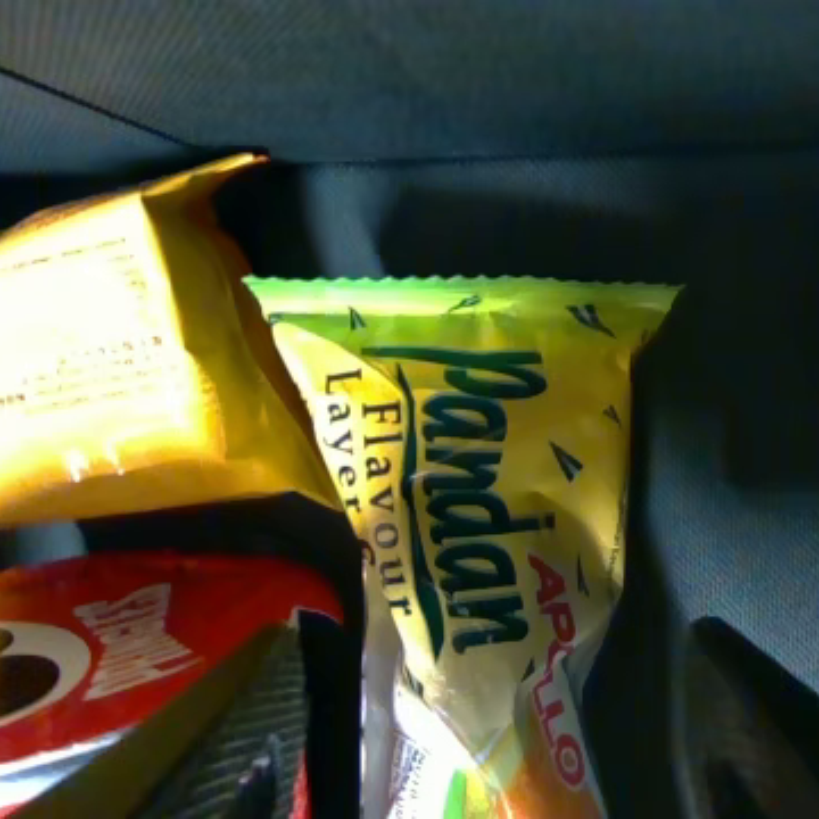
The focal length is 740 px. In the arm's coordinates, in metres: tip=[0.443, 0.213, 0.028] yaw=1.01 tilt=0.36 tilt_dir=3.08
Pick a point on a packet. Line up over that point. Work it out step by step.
Packet: at (62, 333)
Where the gripper would land: (480, 676)
Offset right in the picture ~ -0.059 m
Offset up in the picture ~ 0.043 m
Picture right, in the arm's axes = (cos(yaw), sin(yaw)) = (cos(1.01), sin(1.01)) = (0.532, 0.847)
Picture up, in the arm's axes = (-sin(yaw), cos(yaw)) = (-0.847, 0.532)
Move = offset right * picture right + offset up * picture up = -0.059 * (0.532, 0.847) + 0.043 * (-0.847, 0.532) = (-0.068, -0.027) m
Target = tip + move = (0.443, 0.213) + (-0.068, -0.027) = (0.375, 0.186) m
Length of the move = sqrt((-0.068)**2 + (-0.027)**2) = 0.073 m
Lined up before moving (within 0.02 m)? 0.073 >= 0.02, so no
